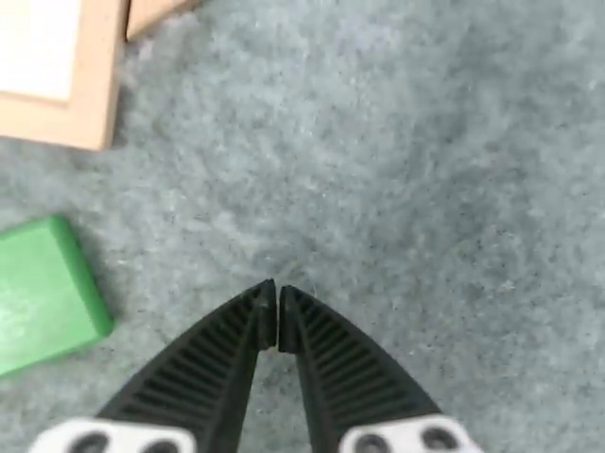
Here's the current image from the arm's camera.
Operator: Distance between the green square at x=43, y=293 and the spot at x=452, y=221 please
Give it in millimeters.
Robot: 117 millimeters
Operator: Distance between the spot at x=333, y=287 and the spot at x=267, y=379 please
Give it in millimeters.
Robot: 34 millimeters
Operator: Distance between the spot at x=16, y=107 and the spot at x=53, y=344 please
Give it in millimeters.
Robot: 60 millimeters
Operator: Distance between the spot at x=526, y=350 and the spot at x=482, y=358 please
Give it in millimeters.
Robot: 16 millimeters
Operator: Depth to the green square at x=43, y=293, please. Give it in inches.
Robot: 4.3 inches
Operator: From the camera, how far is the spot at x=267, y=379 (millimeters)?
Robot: 129 millimeters
